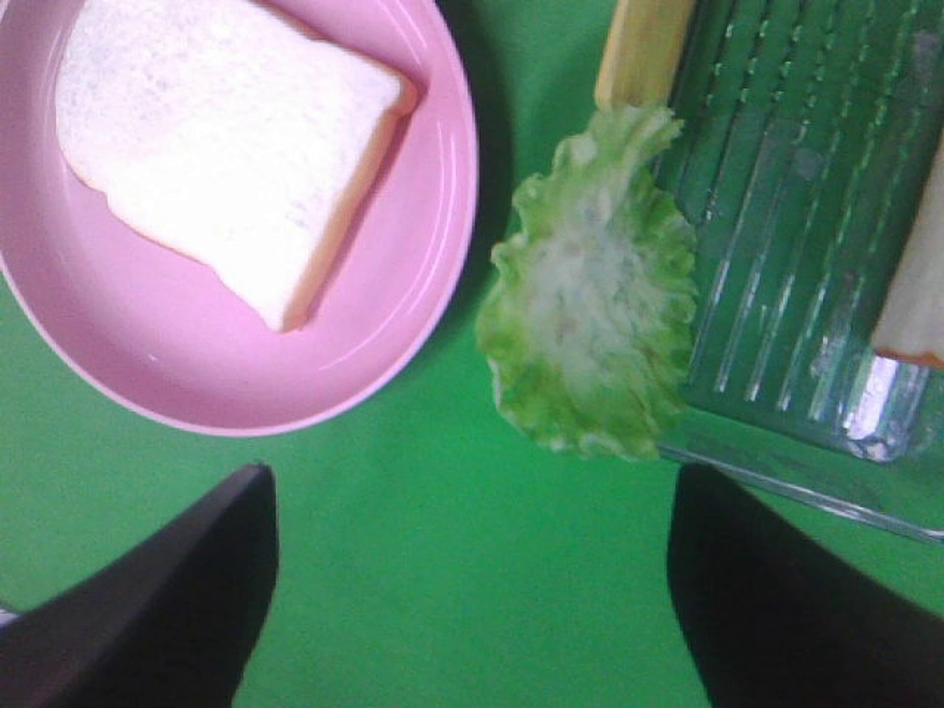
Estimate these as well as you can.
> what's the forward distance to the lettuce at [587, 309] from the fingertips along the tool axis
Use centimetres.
~11.2 cm
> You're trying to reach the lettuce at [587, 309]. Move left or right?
right
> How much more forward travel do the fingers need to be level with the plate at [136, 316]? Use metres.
~0.194 m
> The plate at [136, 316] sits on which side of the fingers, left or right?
left
